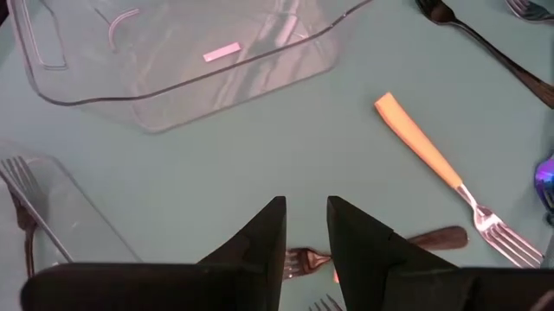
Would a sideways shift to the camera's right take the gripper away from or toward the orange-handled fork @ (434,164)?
toward
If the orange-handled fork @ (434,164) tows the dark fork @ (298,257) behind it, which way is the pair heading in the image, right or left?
right
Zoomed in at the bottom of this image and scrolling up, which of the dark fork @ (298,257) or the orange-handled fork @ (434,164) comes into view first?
the dark fork
